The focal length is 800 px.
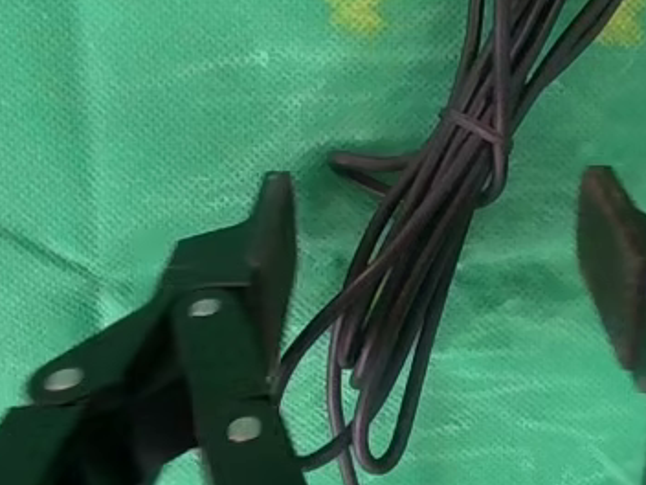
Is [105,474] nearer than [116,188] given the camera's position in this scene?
Yes

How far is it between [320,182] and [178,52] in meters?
0.041

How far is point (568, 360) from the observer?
0.189m

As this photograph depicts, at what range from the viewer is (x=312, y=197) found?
177 mm

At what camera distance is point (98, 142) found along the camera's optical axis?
0.570 ft

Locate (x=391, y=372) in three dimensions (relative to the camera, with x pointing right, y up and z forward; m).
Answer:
(0.015, -0.027, 0.169)

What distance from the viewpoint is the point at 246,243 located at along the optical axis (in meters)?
0.131

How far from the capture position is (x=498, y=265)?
0.182 meters

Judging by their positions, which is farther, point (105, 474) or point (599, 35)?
point (599, 35)

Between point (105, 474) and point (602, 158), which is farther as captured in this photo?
point (602, 158)

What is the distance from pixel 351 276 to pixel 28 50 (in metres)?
0.082

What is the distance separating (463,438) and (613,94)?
88 mm

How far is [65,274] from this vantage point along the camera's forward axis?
18.1cm

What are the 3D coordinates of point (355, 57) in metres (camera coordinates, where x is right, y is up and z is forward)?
(0.007, 0.040, 0.170)

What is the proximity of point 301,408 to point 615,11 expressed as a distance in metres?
0.114

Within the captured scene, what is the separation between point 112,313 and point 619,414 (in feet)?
0.399

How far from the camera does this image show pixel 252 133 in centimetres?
17.4

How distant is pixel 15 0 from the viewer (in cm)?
16.6

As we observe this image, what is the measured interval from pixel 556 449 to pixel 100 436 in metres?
0.127

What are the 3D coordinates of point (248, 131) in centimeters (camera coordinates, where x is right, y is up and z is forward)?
(-1.6, 2.4, 17.4)

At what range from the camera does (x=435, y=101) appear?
6.78 inches
